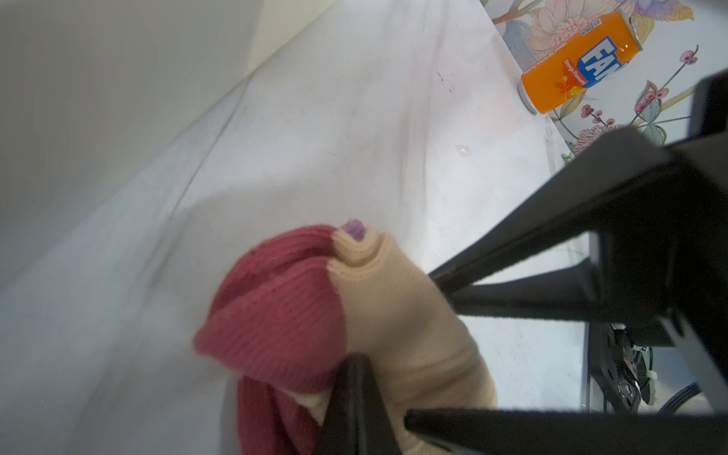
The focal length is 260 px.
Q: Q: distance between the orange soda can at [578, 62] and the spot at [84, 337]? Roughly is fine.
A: 484 mm
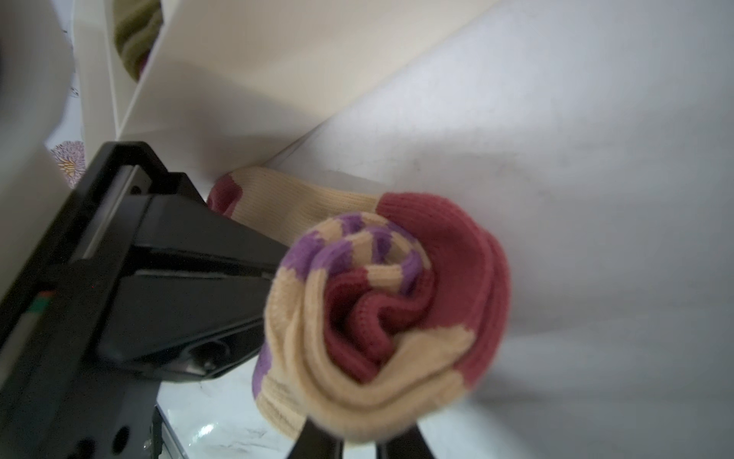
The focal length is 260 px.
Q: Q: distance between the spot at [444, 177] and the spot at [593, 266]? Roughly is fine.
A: 47 mm
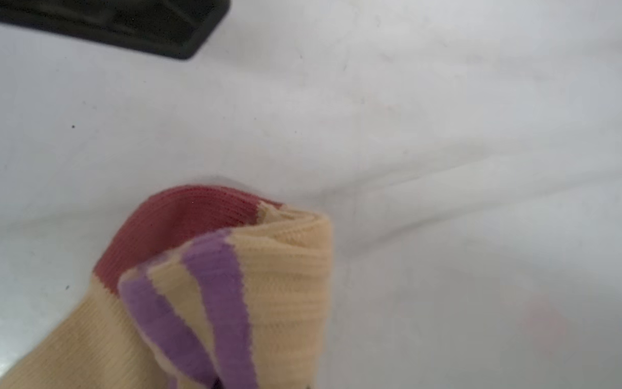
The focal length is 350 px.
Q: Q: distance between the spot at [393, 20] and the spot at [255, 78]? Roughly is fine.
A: 66 mm
